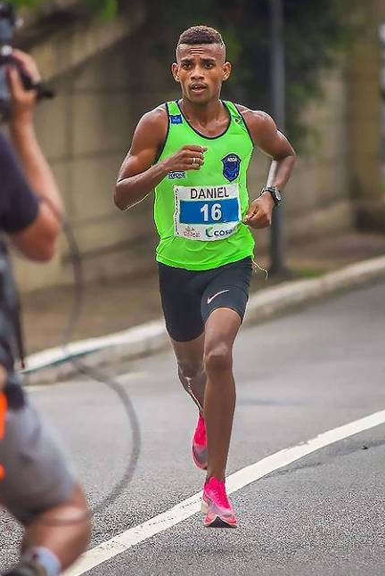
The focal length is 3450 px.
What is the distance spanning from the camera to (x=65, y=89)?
34933mm

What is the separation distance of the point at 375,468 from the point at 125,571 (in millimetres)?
3885

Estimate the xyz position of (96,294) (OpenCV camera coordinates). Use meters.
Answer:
(-0.94, 0.07, 33.97)

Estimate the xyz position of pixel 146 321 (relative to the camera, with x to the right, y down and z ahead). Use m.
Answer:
(-0.39, 0.28, 29.20)

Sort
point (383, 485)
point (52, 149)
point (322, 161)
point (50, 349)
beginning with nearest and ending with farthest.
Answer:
point (383, 485)
point (50, 349)
point (52, 149)
point (322, 161)

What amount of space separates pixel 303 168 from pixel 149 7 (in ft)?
37.9

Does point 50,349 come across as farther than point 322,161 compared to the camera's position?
No

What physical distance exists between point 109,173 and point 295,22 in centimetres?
345

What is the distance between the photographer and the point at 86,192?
36.0 metres

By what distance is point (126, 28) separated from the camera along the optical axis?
35495 mm

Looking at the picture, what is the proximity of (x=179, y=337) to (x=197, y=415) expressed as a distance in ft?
17.4

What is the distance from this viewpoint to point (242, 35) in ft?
124

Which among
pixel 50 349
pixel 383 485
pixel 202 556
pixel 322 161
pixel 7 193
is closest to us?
pixel 7 193

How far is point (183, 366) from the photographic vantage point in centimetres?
1466

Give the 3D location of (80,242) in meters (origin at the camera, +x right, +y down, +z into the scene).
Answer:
(-1.16, -0.47, 35.65)

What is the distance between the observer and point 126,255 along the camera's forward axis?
125ft

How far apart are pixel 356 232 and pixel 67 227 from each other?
41783mm

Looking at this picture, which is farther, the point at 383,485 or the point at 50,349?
the point at 50,349

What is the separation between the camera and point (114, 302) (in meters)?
32.3

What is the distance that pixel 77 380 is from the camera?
78.6 ft

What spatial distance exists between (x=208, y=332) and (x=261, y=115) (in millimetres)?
1061

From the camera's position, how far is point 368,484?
595 inches
